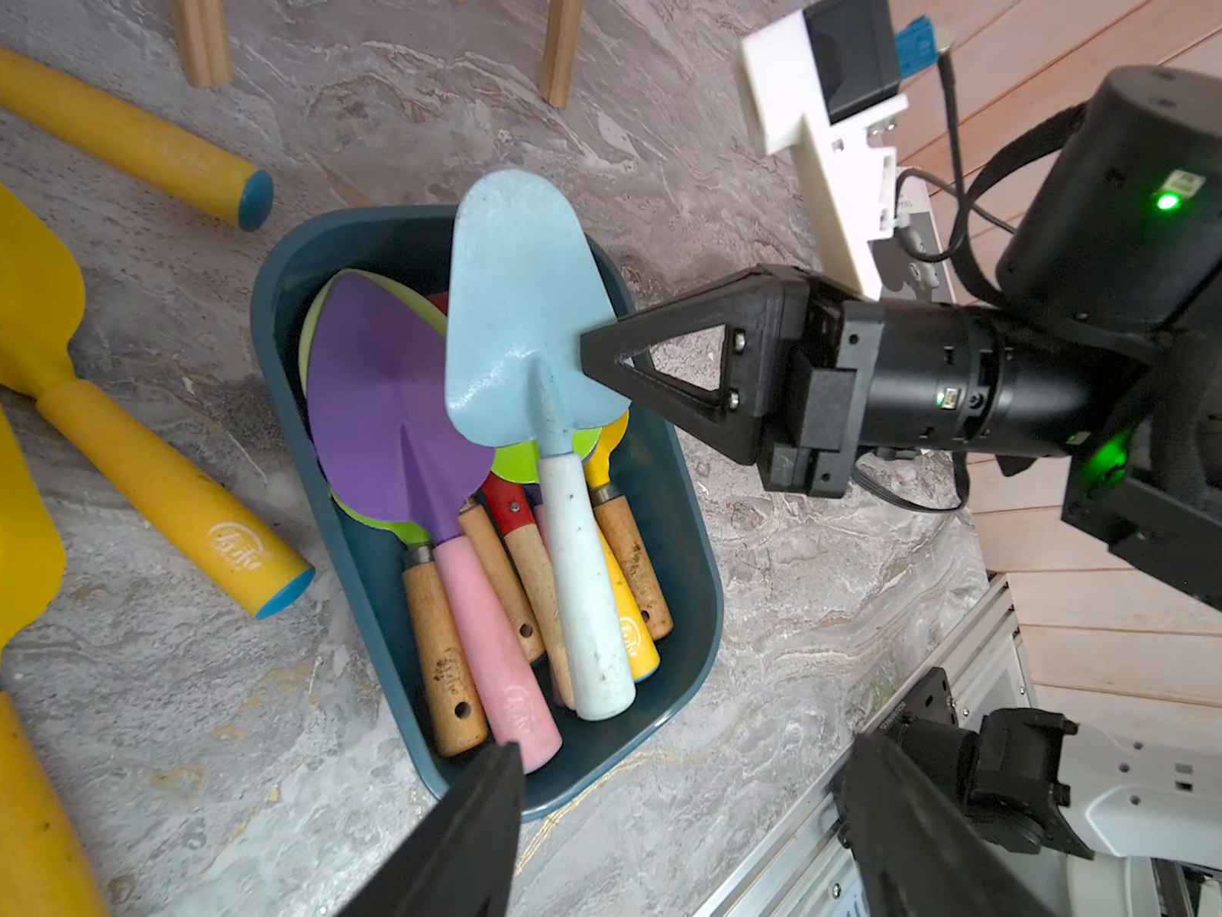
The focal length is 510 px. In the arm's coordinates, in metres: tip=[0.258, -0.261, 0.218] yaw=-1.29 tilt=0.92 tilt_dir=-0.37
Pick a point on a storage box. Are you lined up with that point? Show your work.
Storage box: at (683, 515)
Going straight down, the gripper lands at: (447, 662)
Gap right in the picture ≈ 0.111 m
Gap up in the picture ≈ 0.067 m
Picture right, in the arm's axes = (cos(yaw), sin(yaw)) = (cos(-1.29), sin(-1.29)) = (0.277, -0.961)
Picture up, in the arm's axes = (-sin(yaw), cos(yaw)) = (0.961, 0.277)
Move = gap right · picture right + gap up · picture up = 0.111 · (0.277, -0.961) + 0.067 · (0.961, 0.277) = (0.095, -0.088) m
Goal = tip + move = (0.258, -0.261) + (0.095, -0.088) = (0.353, -0.349) m
Distance to move = √(0.095² + (-0.088)²) = 0.129 m
Lined up (within 0.02 m)? 0.129 ≥ 0.02, so no
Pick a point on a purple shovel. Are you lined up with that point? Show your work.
Purple shovel: at (394, 404)
Going straight down, the gripper lands at: (447, 662)
Gap right in the picture ≈ -0.032 m
Gap up in the picture ≈ 0.104 m
Picture right, in the arm's axes = (cos(yaw), sin(yaw)) = (cos(-1.29), sin(-1.29)) = (0.277, -0.961)
Picture up, in the arm's axes = (-sin(yaw), cos(yaw)) = (0.961, 0.277)
Move = gap right · picture right + gap up · picture up = -0.032 · (0.277, -0.961) + 0.104 · (0.961, 0.277) = (0.091, 0.060) m
Goal = tip + move = (0.258, -0.261) + (0.091, 0.060) = (0.349, -0.201) m
Distance to move = √(0.091² + 0.060²) = 0.109 m
Lined up (within 0.02 m)? 0.109 ≥ 0.02, so no
